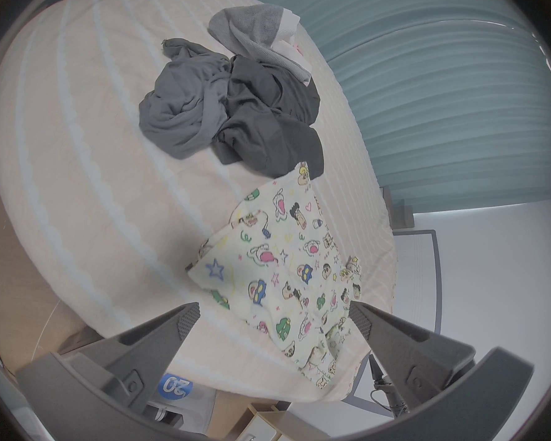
The camera sees the spot at (x=313, y=165) at a depth of thirty-seven centimetres.
The camera is separated from the spot at (x=311, y=235) by thirty-nine centimetres.
Measured in 3D, the distance from the spot at (x=313, y=165) to the spot at (x=365, y=280) is sixty-two centimetres.
